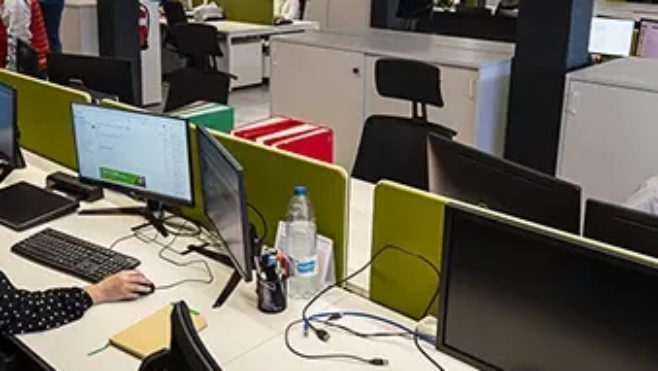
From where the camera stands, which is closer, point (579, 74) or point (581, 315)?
point (581, 315)

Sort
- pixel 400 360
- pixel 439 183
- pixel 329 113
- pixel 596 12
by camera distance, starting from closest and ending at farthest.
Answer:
pixel 400 360, pixel 439 183, pixel 329 113, pixel 596 12

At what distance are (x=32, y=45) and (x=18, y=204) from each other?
2.07 metres

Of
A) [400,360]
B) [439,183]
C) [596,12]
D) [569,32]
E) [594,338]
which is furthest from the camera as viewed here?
[596,12]

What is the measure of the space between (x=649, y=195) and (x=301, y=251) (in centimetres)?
104

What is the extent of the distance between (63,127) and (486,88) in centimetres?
218

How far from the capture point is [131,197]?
2.74 meters

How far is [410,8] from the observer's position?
7647 millimetres

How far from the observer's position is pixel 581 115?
3.70m

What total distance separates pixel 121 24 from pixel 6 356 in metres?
4.29

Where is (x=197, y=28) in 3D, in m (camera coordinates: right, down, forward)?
(-1.15, -1.37, 6.49)

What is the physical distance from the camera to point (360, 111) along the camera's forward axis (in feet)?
15.2

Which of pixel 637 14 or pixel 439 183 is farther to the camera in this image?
pixel 637 14

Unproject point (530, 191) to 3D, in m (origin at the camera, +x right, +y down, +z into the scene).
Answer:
(0.49, 0.01, 1.82)

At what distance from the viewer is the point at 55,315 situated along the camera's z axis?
189 centimetres

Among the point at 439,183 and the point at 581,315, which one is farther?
the point at 439,183

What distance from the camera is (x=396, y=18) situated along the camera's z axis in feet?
25.6

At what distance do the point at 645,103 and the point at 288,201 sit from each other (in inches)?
80.2

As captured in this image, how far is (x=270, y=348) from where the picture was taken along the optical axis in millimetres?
1821

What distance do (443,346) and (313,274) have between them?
589 millimetres

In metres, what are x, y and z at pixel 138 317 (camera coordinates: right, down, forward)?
(-0.50, 0.35, 1.97)

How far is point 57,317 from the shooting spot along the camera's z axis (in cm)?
189

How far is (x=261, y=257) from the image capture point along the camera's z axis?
6.65 feet
